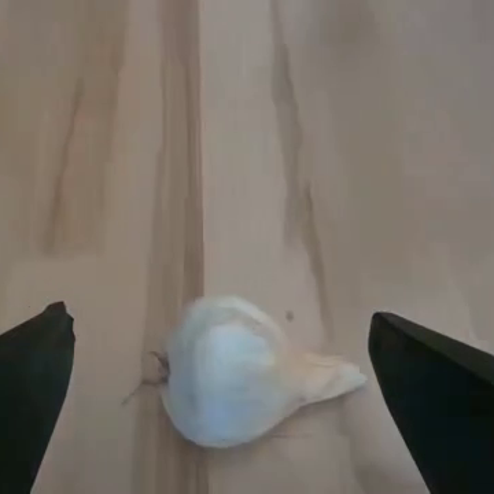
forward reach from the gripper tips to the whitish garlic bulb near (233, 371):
0.015 m
